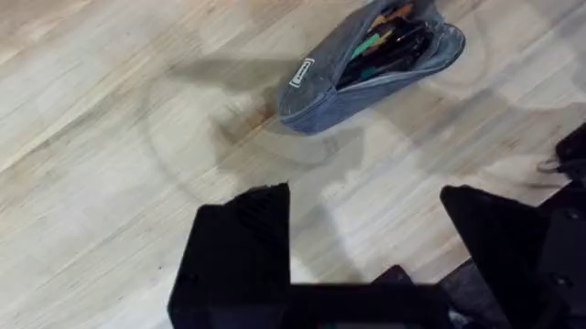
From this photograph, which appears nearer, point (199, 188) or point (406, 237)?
point (199, 188)

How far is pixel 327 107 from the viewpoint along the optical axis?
37.0 centimetres

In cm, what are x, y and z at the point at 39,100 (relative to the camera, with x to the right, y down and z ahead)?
(-29.6, -8.0, 39.3)

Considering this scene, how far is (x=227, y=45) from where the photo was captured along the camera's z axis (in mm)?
413

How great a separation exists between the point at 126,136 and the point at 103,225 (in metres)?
0.120

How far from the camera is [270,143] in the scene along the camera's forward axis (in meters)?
0.443

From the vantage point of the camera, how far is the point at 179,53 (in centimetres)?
40.7

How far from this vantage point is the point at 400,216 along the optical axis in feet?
1.606

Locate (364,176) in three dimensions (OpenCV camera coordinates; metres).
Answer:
(0.105, 0.013, 0.471)

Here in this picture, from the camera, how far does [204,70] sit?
1.359 feet

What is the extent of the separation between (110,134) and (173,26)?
0.501ft

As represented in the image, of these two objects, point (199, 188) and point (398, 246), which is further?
point (398, 246)

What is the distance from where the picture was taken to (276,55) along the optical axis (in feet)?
1.390

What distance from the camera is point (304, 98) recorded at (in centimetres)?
36.9

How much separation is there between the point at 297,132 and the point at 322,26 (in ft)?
0.451

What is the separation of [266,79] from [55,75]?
24.8cm

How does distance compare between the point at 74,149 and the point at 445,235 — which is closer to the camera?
the point at 74,149

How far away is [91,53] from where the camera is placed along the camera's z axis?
0.393m

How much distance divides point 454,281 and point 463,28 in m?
0.371

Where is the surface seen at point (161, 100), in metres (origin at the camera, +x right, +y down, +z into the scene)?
(-0.159, -0.083, 0.413)

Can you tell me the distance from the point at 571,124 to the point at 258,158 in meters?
0.475
